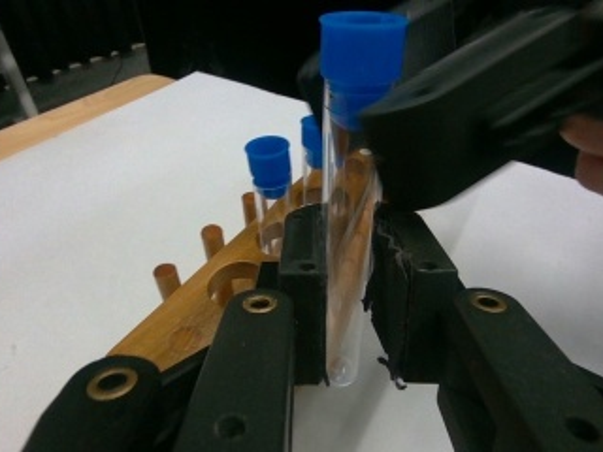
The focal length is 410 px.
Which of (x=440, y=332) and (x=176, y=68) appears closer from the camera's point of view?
(x=440, y=332)

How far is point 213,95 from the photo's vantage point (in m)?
0.479

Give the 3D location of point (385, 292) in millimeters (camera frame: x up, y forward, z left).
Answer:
(-14, 85, -17)

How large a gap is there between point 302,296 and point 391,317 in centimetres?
1.9

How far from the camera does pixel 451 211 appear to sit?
0.321 m

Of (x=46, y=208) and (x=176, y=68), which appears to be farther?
(x=176, y=68)

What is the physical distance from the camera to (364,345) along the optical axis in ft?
0.751

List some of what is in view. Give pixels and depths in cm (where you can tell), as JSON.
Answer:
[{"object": "upright blue-capped test tube", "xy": [351, 177], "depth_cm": 7.7}, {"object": "wooden rack", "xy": [223, 290]}]

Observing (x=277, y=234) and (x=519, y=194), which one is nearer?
(x=277, y=234)

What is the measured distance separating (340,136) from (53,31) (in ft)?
7.894

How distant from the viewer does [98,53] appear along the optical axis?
2.193 metres

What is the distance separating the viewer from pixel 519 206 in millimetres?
328

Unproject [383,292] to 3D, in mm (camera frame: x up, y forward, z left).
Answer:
(-14, 86, -17)

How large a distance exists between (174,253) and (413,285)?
23.6 centimetres

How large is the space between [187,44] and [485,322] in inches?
56.25

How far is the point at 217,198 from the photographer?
0.330 m

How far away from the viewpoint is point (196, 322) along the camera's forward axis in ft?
0.454

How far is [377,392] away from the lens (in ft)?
0.684
